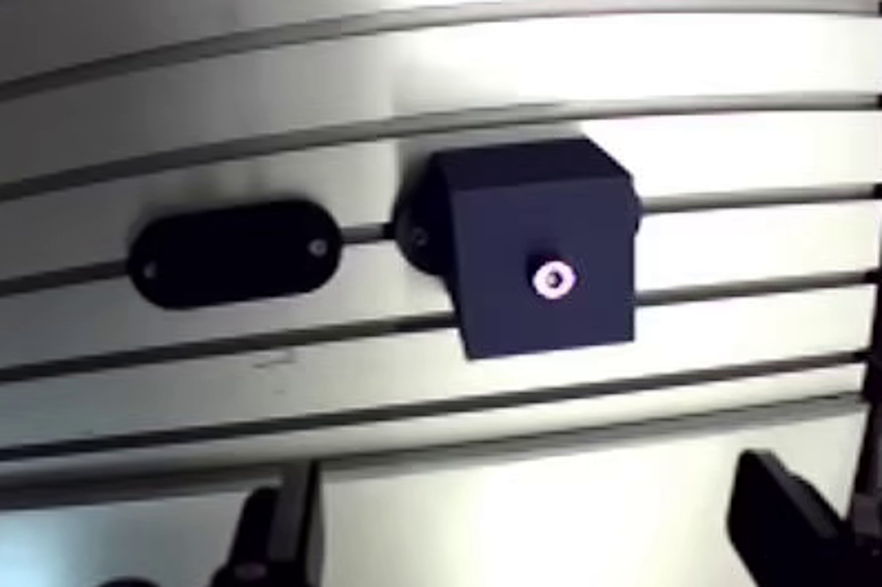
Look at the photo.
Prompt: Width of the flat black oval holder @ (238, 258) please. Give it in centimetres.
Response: I'd say 5 centimetres.

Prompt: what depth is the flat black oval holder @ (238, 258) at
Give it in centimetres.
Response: 39 centimetres, roughly.

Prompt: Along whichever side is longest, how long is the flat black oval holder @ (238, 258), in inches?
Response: Probably 4 inches.

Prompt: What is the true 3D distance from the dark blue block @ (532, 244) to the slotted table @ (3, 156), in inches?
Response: It's about 10 inches.

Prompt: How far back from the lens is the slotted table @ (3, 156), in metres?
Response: 0.38 metres or so.

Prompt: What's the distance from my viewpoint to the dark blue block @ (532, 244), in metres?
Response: Roughly 0.33 metres from the viewpoint.

